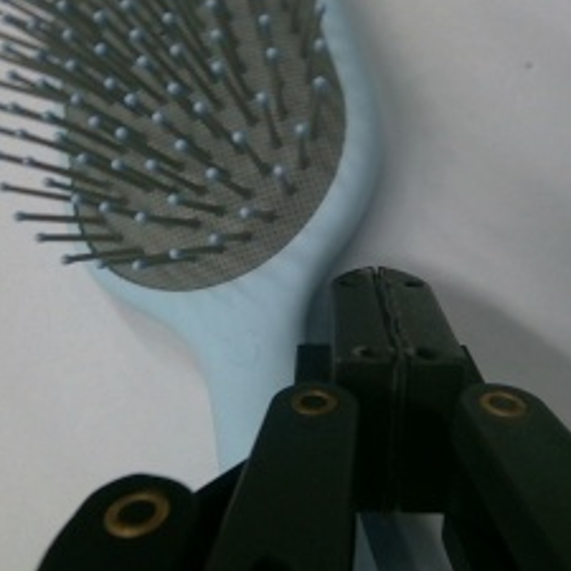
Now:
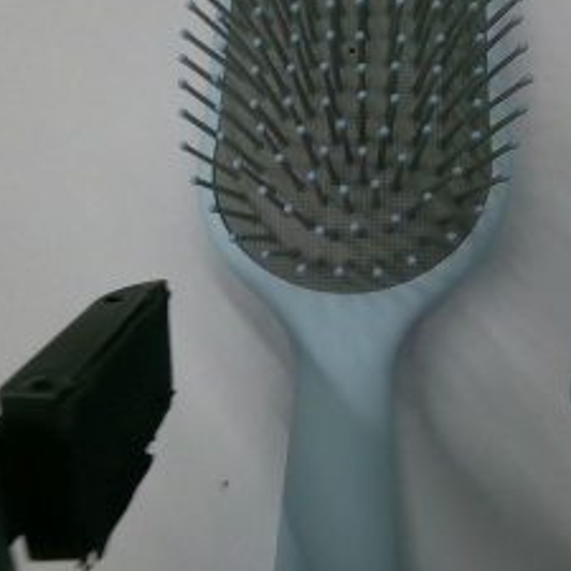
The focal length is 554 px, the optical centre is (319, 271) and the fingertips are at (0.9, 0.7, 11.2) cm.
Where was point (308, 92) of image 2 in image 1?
[128, 94]
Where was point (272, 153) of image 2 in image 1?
[107, 162]
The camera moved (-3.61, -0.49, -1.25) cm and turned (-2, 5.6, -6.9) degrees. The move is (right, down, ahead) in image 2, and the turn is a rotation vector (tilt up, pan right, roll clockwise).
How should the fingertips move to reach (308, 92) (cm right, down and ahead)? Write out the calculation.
Same point in image 1: (128, 94)
Lens distortion: small
With the camera's turn undone = (128, 94) rotated by (2, -5.6, 6.9) degrees = (88, 39)
Parallax in x = 88 - 308 = -220 px
Pixels from centre = 88 - 319 = -231 px
Depth = (focal length · move right - pixels from centre · move ahead) / parallax = (554 · (-3.61) - (-231) · (-1.25)) / (-220) = (-1999.94 - 288.75) / (-220) = -2288.69 / (-220) = 10.4 cm
Right of the camera = (x - centre x) · depth / focal length = (308 - 319) · 10.4 / 554 = -0.2 cm
Down from the camera = (y - centre y) · depth / focal length = (92 - 271) · 10.4 / 554 = -3.4 cm
Offset = (right, down, depth) - fingertips = (-0.2, -3.4, 10.4) - (0.9, 0.7, 11.2) = (-1.1, -4.1, -0.8) cm
Would the fingertips close on that exact spot? no
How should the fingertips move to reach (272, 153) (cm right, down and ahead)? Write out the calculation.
Same point in image 1: (107, 162)
Lens distortion: small
With the camera's turn undone = (107, 162) rotated by (2, -5.6, 6.9) degrees = (57, 107)
Parallax in x = 57 - 272 = -215 px
Pixels from centre = 57 - 319 = -262 px
Depth = (focal length · move right - pixels from centre · move ahead) / parallax = (554 · (-3.61) - (-262) · (-1.25)) / (-215) = (-1999.94 - 327.5) / (-215) = -2327.44 / (-215) = 10.8 cm
Right of the camera = (x - centre x) · depth / focal length = (272 - 319) · 10.8 / 554 = -0.9 cm
Down from the camera = (y - centre y) · depth / focal length = (153 - 271) · 10.8 / 554 = -2.3 cm
Offset = (right, down, depth) - fingertips = (-0.9, -2.3, 10.8) - (0.9, 0.7, 11.2) = (-1.8, -3.0, -0.4) cm
Would the fingertips close on that exact spot? no
